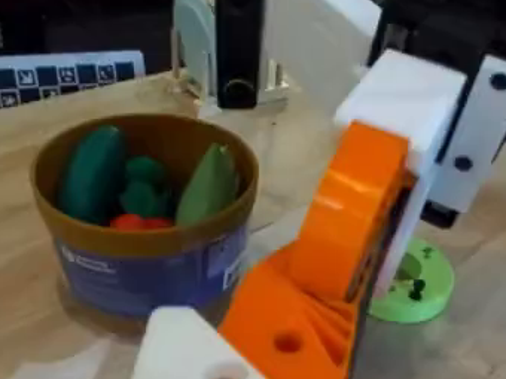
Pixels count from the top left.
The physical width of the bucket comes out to 11.4 cm.
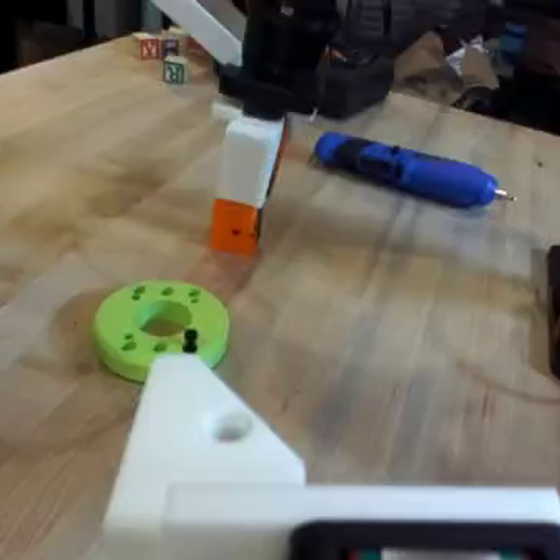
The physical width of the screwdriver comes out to 4.5 cm.
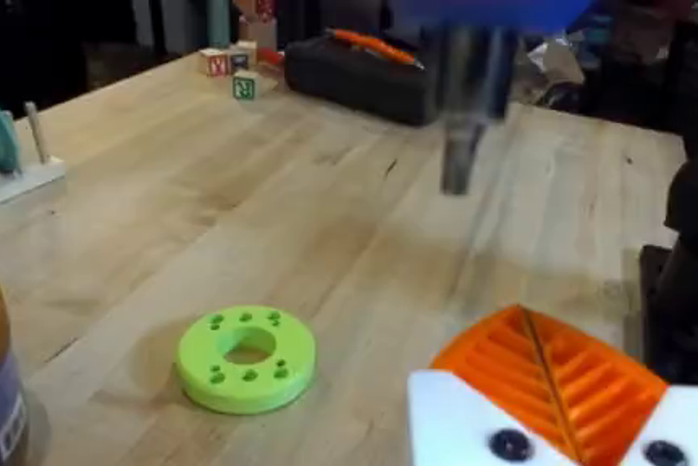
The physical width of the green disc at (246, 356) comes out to 8.5 cm.
